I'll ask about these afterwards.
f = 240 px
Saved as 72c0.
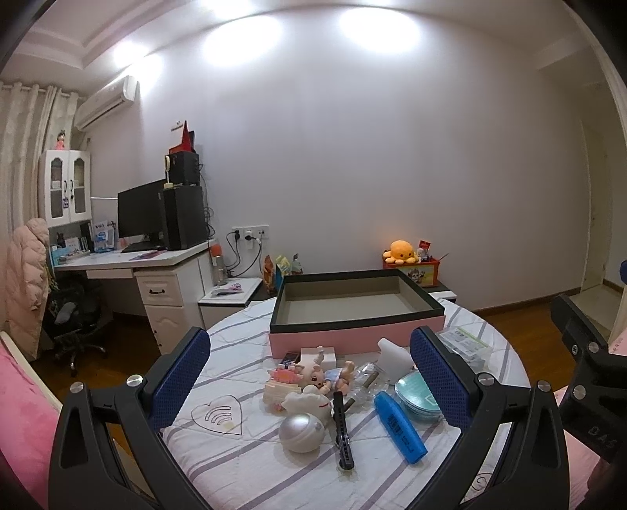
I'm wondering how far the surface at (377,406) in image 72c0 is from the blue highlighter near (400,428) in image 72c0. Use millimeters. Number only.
48
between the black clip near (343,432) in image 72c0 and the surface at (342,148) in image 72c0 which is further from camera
surface at (342,148) in image 72c0
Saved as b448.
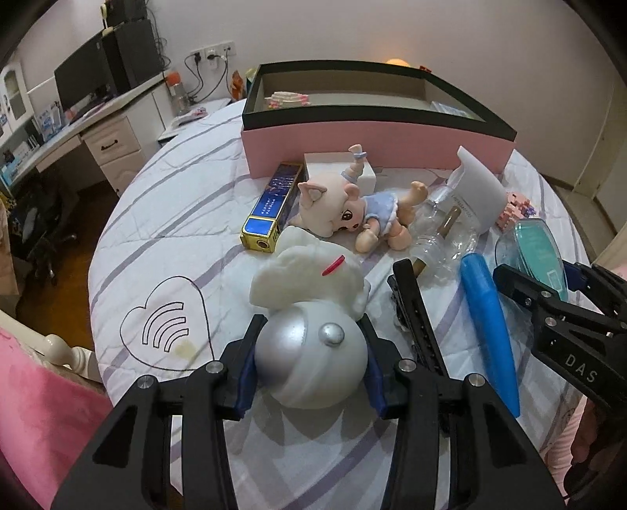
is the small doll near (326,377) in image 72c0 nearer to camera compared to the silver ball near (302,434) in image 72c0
no
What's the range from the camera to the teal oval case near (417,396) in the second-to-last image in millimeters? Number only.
211
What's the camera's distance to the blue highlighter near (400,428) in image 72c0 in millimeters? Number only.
185
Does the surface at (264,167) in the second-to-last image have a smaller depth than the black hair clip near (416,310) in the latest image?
no
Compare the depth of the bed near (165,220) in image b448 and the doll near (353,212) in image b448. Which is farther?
bed
